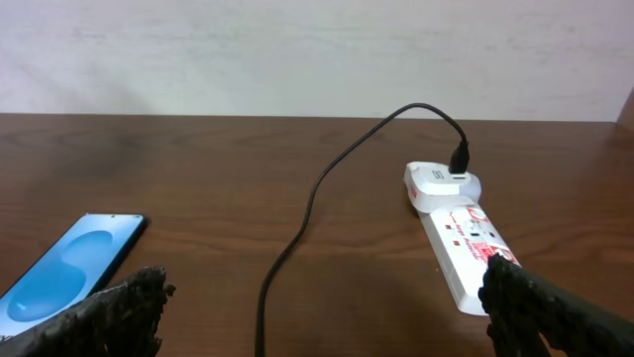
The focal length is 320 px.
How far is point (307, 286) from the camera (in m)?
0.29
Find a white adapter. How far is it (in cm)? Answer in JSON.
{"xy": [436, 180], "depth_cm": 33.1}
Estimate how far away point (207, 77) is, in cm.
56.9
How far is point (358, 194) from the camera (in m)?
0.40
